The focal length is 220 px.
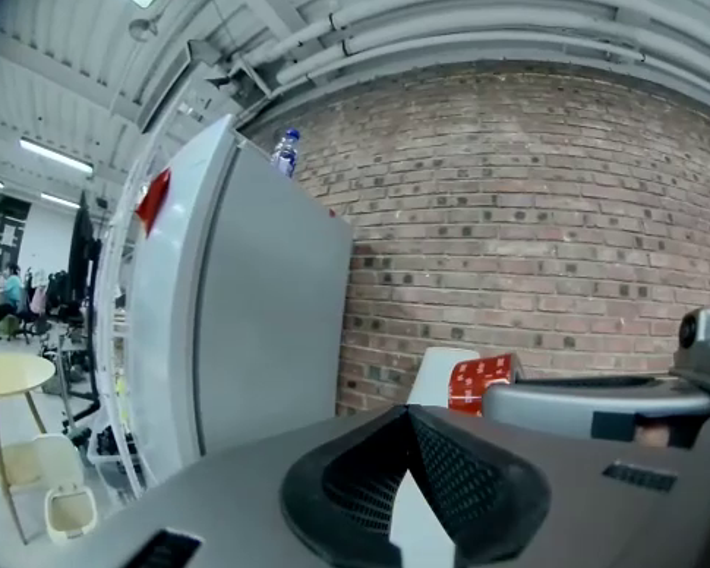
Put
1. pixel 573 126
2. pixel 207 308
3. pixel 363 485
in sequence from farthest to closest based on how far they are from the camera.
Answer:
pixel 573 126 > pixel 207 308 > pixel 363 485

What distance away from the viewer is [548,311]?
0.511 m

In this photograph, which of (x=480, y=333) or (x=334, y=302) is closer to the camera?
(x=480, y=333)

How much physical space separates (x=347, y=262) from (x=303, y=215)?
0.262 m

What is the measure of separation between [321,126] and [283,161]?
79.7cm

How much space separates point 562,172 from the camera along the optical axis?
52.6 centimetres

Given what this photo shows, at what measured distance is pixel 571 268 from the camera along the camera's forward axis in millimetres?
487

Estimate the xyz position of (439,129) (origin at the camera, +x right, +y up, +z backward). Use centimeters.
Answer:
(33.2, 67.1, -79.6)

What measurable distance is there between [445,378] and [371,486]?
49.0 cm

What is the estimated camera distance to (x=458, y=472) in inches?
2.18

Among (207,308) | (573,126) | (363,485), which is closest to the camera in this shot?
(363,485)

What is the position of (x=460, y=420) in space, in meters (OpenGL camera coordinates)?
(0.044, -0.061, -0.079)

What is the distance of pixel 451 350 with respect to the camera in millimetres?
518

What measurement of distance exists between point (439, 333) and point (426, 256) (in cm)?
26.9

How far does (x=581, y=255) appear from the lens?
1.551ft

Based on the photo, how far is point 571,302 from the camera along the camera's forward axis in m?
0.475

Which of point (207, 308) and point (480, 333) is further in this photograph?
point (480, 333)

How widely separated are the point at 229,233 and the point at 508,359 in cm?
48.4

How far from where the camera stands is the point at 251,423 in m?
0.451

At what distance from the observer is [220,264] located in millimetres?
408

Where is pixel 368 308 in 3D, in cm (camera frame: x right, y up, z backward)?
(4.8, -9.0, -82.4)

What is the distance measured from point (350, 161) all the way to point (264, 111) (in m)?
1.234

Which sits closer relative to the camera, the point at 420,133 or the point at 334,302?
the point at 334,302
